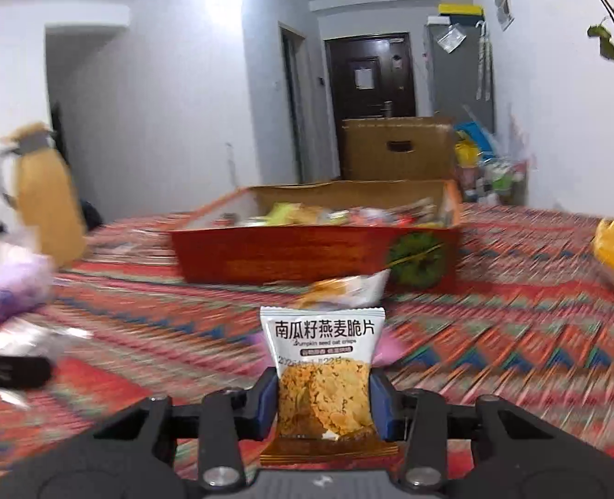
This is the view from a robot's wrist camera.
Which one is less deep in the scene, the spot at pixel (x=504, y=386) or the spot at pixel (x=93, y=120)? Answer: The spot at pixel (x=504, y=386)
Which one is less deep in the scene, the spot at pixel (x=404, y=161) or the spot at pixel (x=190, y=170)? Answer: The spot at pixel (x=404, y=161)
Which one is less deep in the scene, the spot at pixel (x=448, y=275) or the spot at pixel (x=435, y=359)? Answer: The spot at pixel (x=435, y=359)
